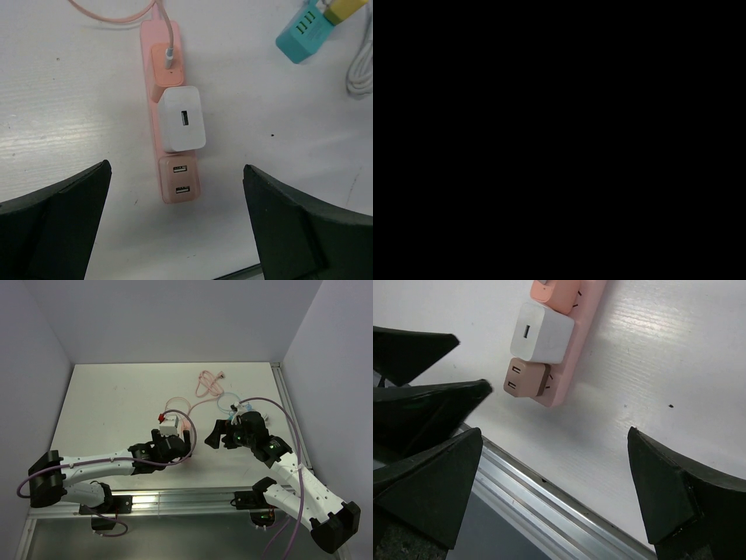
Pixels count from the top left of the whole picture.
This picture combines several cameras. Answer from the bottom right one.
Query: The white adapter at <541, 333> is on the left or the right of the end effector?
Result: left
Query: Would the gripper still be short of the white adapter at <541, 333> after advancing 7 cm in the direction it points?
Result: yes
